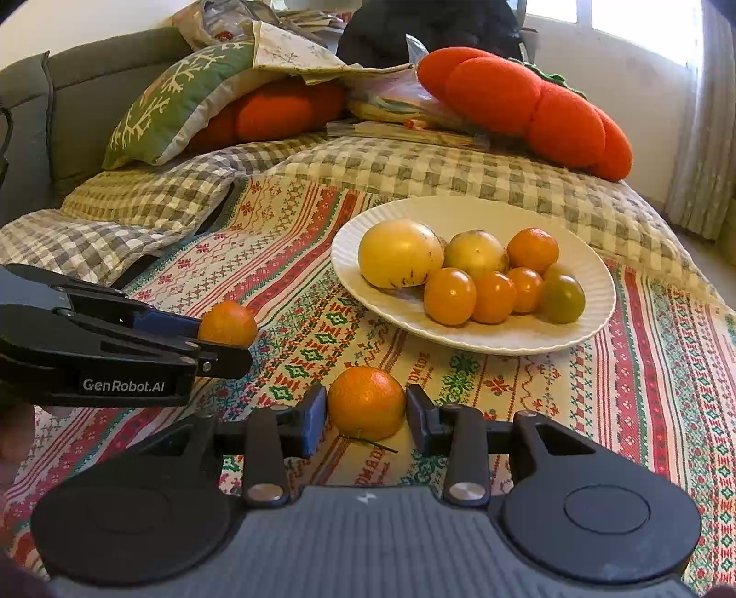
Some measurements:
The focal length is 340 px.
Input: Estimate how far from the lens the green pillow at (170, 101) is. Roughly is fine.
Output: 37 centimetres
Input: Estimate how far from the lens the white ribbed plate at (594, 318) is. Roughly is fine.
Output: 18 centimetres
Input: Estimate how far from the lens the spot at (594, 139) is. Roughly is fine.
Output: 33 centimetres
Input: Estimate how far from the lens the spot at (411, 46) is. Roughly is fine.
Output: 52 centimetres
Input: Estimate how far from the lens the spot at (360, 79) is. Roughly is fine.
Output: 53 centimetres
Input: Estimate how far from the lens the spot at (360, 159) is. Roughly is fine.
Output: 37 centimetres
